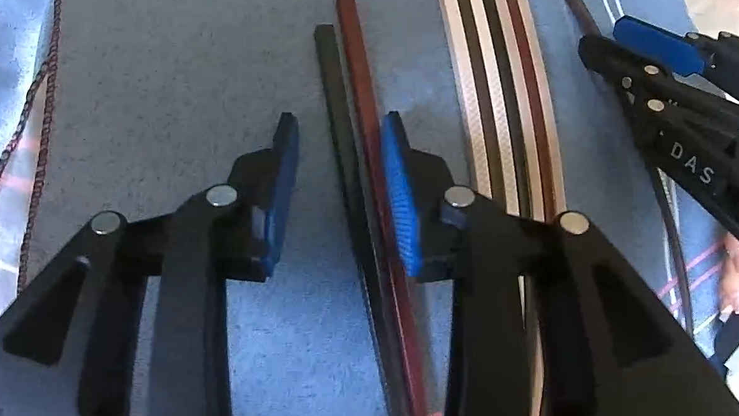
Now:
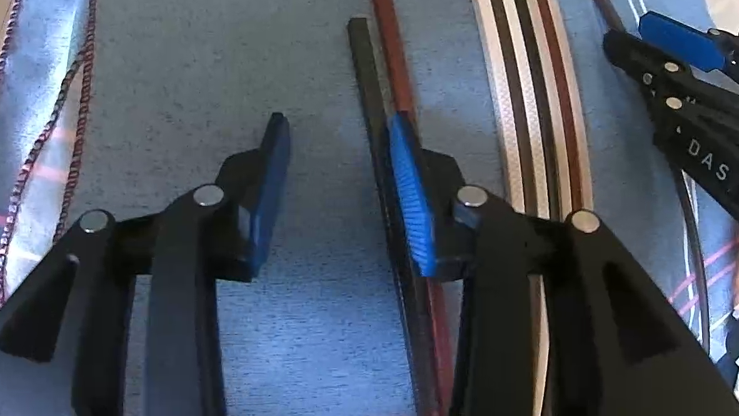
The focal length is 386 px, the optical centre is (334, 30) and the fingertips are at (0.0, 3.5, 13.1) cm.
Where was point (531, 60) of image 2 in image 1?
[501, 66]
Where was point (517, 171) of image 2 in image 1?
[486, 176]
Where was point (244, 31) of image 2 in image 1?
[208, 41]
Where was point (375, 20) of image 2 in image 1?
[339, 28]
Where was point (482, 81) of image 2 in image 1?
[449, 88]
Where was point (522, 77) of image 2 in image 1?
[491, 84]
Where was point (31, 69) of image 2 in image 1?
[0, 78]
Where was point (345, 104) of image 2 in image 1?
[310, 112]
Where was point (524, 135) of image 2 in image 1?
[493, 141]
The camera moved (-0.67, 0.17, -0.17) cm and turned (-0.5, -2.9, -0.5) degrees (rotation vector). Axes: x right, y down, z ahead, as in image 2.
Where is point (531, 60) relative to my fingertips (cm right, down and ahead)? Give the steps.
Match in image 1: (501, 66)
Lens distortion: too large to triangulate
Depth ≈ 15.0 cm
Right of the camera ≈ 8.5 cm
Down from the camera ≈ 1.3 cm
Offset = (right, down, depth) - fingertips = (8.5, 1.3, 15.0) - (0.0, 3.5, 13.1) = (8.5, -2.2, 1.9) cm
Would the fingertips close on that exact spot? no
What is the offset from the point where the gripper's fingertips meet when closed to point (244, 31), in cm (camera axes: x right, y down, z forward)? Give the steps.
Match in image 1: (208, 41)
Lens distortion: too large to triangulate
Depth ≈ 13.9 cm
Right of the camera = (x - centre x) × depth / focal length = (244 - 334) × 13.9 / 386 = -3.2 cm
Down from the camera = (y - centre y) × depth / focal length = (31 - 30) × 13.9 / 386 = 0.0 cm
Offset = (right, down, depth) - fingertips = (-3.2, 0.0, 13.9) - (0.0, 3.5, 13.1) = (-3.2, -3.5, 0.8) cm
Would the fingertips close on that exact spot? no
